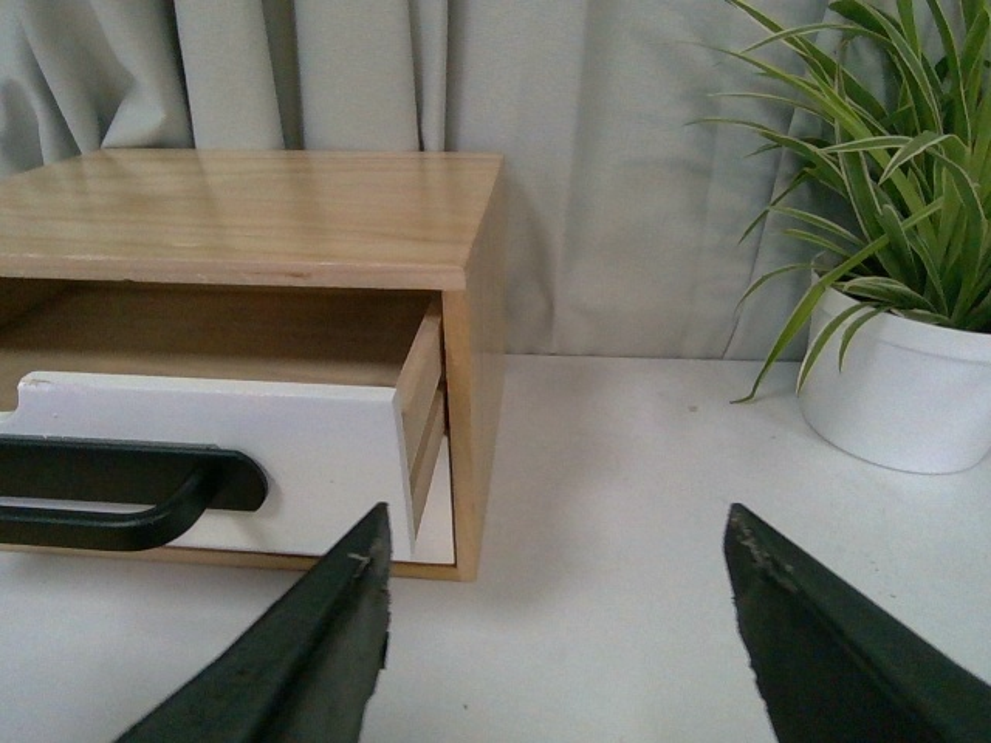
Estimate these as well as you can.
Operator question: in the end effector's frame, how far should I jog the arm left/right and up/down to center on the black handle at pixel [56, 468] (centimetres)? The sideways and vertical offset from the gripper's axis to the black handle at pixel [56, 468] is 17.3 centimetres left and 7.4 centimetres down.
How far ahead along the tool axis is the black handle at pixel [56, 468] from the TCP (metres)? 0.105 metres.
